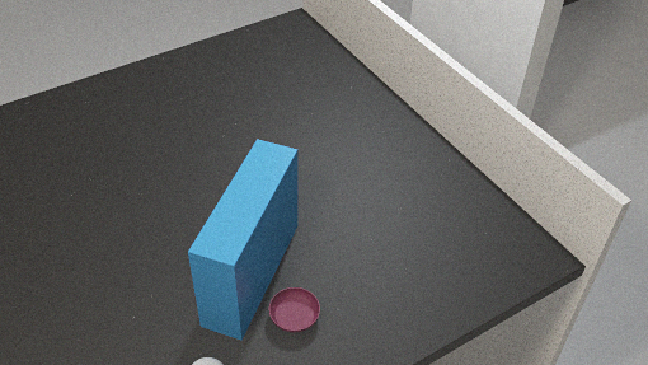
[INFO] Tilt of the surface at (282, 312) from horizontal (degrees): 2
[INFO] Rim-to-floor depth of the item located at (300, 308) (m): 0.016
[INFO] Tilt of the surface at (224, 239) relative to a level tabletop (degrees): 0
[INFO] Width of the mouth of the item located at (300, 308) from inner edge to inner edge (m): 0.079
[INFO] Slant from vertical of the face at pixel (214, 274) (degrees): 0
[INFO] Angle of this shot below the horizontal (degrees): 46
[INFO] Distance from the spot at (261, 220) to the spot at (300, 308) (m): 0.190
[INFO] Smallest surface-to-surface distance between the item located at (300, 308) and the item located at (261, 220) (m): 0.021
